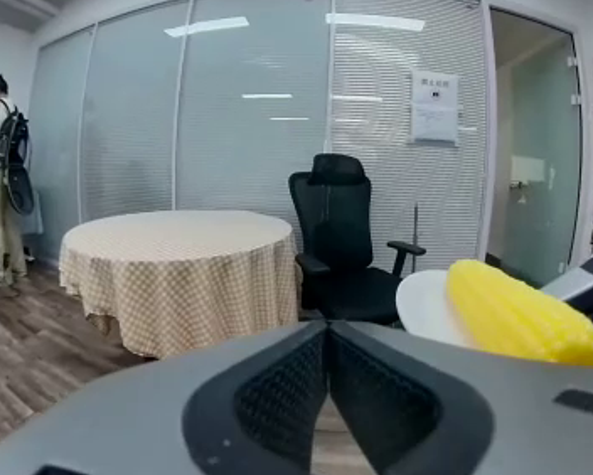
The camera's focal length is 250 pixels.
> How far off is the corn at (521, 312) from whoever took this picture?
0.12 m
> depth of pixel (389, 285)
1.24 m
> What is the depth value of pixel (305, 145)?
1.54 m
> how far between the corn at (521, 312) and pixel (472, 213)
1.71 m
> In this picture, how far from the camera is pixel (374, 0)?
1.23 m
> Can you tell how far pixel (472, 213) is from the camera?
1.46 m
